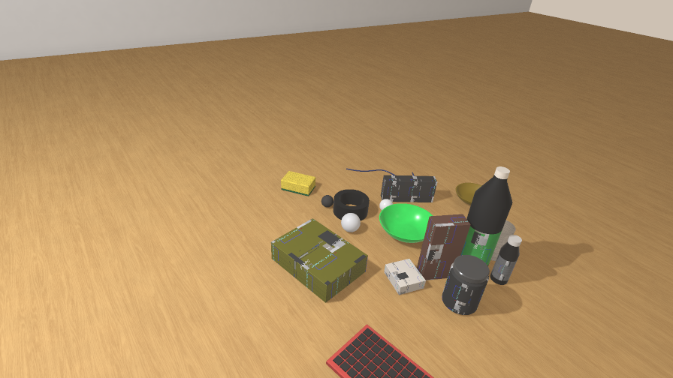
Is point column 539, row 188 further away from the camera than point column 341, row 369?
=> yes
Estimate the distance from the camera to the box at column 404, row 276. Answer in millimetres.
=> 986 millimetres
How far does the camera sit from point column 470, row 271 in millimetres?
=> 883 millimetres
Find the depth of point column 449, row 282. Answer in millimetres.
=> 916 millimetres
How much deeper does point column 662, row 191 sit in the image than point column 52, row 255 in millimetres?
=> 459 millimetres
